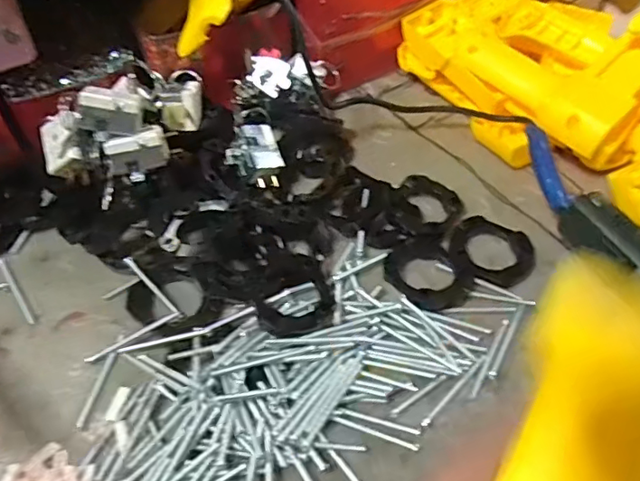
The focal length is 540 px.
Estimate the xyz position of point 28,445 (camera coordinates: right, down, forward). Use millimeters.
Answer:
(-164, 115, 305)

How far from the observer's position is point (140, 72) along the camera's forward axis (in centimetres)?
41.5

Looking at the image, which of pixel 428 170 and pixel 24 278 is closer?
pixel 24 278

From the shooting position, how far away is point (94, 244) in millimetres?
369

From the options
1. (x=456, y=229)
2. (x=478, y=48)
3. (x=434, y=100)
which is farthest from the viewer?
(x=434, y=100)

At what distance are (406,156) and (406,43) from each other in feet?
0.379

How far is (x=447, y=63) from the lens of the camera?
1.545ft

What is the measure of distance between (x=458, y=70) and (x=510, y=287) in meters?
0.201

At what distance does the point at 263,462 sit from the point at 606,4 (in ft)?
1.721

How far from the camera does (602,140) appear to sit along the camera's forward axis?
40.2 cm

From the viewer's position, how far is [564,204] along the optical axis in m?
0.388

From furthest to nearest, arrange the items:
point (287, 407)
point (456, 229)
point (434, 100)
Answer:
point (434, 100)
point (456, 229)
point (287, 407)

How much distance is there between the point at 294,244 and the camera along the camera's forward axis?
1.306 ft

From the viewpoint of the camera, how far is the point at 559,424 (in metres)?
0.110

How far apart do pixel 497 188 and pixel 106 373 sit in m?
0.321

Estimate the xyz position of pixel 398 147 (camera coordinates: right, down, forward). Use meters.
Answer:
(0.068, -0.080, 0.467)

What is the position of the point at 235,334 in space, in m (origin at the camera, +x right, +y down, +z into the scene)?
(-0.052, 0.058, 0.332)

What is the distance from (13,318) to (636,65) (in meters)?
0.478

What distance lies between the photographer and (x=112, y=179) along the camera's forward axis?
1.274 ft

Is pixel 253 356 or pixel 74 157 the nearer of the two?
pixel 253 356

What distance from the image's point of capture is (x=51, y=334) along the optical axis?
35.0 centimetres

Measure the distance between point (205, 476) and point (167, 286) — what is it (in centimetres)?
13.4

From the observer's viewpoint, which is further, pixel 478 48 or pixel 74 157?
pixel 478 48
